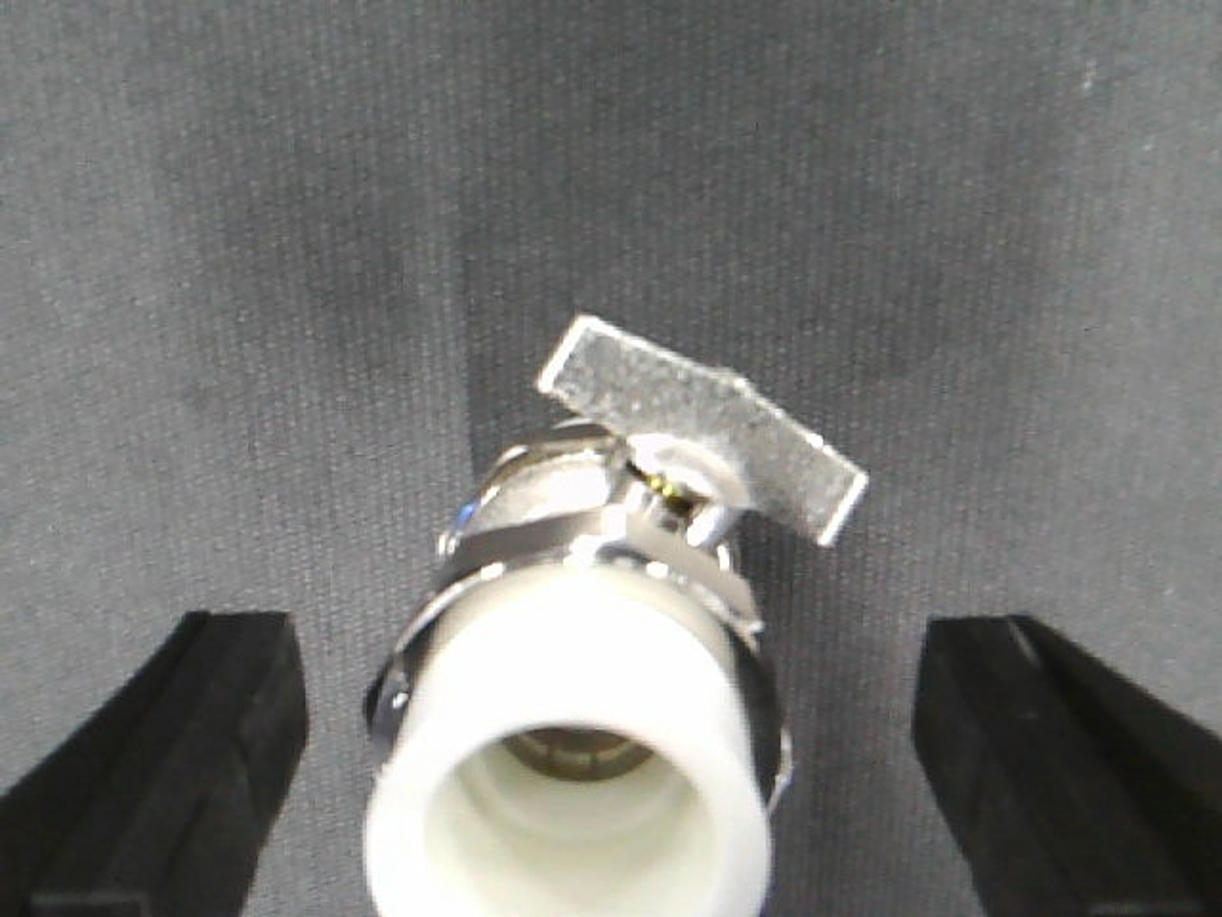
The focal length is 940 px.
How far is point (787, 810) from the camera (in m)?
0.193
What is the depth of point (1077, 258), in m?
0.164
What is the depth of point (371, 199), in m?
0.166
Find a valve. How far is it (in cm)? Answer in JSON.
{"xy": [611, 631], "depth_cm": 9.6}
